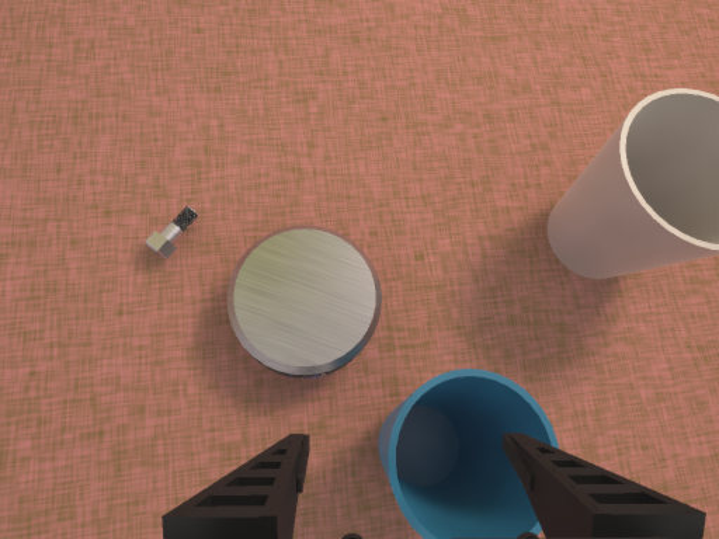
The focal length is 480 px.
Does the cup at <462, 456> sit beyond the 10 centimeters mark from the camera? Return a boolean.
True
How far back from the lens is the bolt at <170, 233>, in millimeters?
284 millimeters
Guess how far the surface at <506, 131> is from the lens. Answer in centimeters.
35 centimeters
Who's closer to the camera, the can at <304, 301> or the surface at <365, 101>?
The can at <304, 301>
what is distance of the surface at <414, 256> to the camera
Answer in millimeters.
311 millimeters
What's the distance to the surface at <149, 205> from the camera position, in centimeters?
30 centimeters
